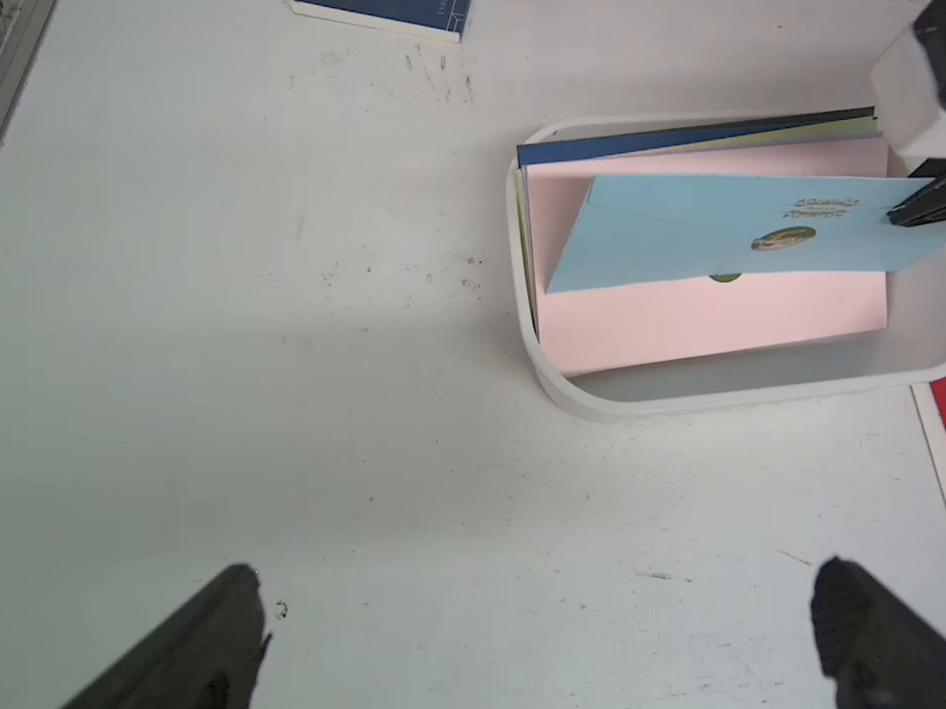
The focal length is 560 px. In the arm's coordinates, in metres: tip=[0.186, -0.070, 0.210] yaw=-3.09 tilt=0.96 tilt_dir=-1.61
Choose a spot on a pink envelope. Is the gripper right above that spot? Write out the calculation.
Pink envelope: pixel (662, 321)
Where the gripper would land: (504, 590)
Gap right in the image ≈ 0.080 m
Gap up in the image ≈ 0.121 m
Image right, in the arm's axes = (cos(yaw), sin(yaw)) = (cos(-3.09), sin(-3.09)) = (-0.999, -0.052)
Image up, in the arm's axes = (-sin(yaw), cos(yaw)) = (0.052, -0.999)
Move = gap right × image right + gap up × image up = 0.080 × (-0.999, -0.052) + 0.121 × (0.052, -0.999) = (-0.074, -0.125) m
New position = tip + move = (0.186, -0.070) + (-0.074, -0.125) = (0.112, -0.195) m
Length of the move = √((-0.074)² + (-0.125)²) = 0.145 m
Lined up (within 0.02 m)? 0.145 ≥ 0.02, so no
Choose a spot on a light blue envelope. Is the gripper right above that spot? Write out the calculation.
Light blue envelope: pixel (657, 228)
Where the gripper would land: (504, 590)
Gap right in the image ≈ 0.057 m
Gap up in the image ≈ 0.128 m
Image right, in the arm's axes = (cos(yaw), sin(yaw)) = (cos(-3.09), sin(-3.09)) = (-0.999, -0.052)
Image up, in the arm's axes = (-sin(yaw), cos(yaw)) = (0.052, -0.999)
Move = gap right × image right + gap up × image up = 0.057 × (-0.999, -0.052) + 0.128 × (0.052, -0.999) = (-0.050, -0.131) m
New position = tip + move = (0.186, -0.070) + (-0.050, -0.131) = (0.136, -0.201) m
Length of the move = √((-0.050)² + (-0.131)²) = 0.140 m
Lined up (within 0.02 m)? 0.140 ≥ 0.02, so no
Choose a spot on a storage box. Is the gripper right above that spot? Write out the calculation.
Storage box: pixel (923, 346)
Where the gripper would land: (504, 590)
Gap right in the image ≈ 0.227 m
Gap up in the image ≈ 0.111 m
Image right, in the arm's axes = (cos(yaw), sin(yaw)) = (cos(-3.09), sin(-3.09)) = (-0.999, -0.052)
Image up, in the arm's axes = (-sin(yaw), cos(yaw)) = (0.052, -0.999)
Move = gap right × image right + gap up × image up = 0.227 × (-0.999, -0.052) + 0.111 × (0.052, -0.999) = (-0.221, -0.123) m
New position = tip + move = (0.186, -0.070) + (-0.221, -0.123) = (-0.035, -0.193) m
Length of the move = √((-0.221)² + (-0.123)²) = 0.253 m
Lined up (within 0.02 m)? 0.253 ≥ 0.02, so no
